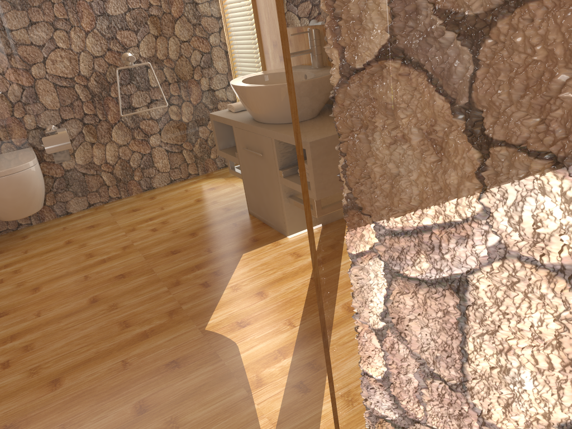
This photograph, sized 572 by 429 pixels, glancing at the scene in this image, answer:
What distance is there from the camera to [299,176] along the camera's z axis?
2.39 meters

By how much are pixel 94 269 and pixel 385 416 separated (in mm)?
2229

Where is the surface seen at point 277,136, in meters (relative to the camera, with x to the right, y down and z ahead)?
(-0.04, -0.36, 2.32)

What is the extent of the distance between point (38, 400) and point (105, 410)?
10.9 inches

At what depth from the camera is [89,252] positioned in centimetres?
276

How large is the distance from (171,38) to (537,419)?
135 inches

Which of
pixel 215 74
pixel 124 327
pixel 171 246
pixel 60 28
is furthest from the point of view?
pixel 215 74

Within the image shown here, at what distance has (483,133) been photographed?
36 cm

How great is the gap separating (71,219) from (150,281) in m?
1.28

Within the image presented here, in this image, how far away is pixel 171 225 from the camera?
2.96m

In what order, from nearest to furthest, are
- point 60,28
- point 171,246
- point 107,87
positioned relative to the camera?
point 171,246
point 60,28
point 107,87

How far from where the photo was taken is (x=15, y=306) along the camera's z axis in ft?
7.60

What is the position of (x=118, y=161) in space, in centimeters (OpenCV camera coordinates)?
(-117, -37, 344)

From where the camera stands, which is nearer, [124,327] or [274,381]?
[274,381]

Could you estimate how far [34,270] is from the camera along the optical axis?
2.65 meters

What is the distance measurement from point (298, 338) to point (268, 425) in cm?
40

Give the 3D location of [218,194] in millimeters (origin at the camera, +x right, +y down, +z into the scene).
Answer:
(-460, -138, 3359)

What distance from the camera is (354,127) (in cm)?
50

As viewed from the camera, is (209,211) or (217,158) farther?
(217,158)

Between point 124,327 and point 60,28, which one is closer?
point 124,327

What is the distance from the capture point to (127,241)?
2.84m

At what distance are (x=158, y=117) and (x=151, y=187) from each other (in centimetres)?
51

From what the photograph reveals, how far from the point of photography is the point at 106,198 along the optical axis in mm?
3474
